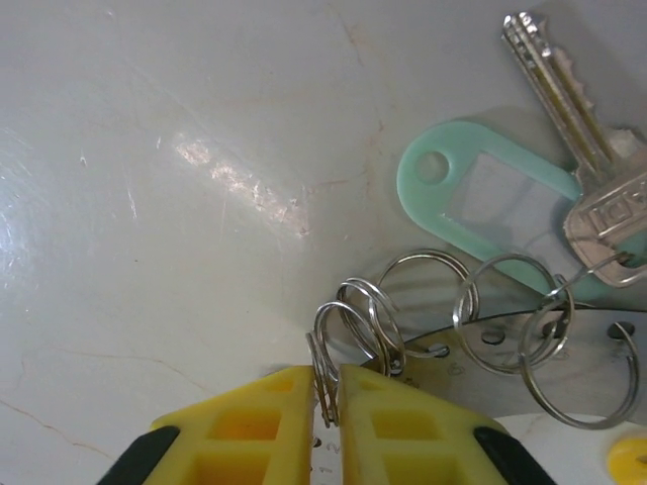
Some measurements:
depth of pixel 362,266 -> 9 cm
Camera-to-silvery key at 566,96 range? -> 7 cm
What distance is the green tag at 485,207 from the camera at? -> 8 cm
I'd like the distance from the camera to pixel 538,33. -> 7 cm
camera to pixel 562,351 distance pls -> 9 cm
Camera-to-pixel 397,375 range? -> 10 cm
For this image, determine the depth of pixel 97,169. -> 10 cm
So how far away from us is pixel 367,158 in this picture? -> 8 cm
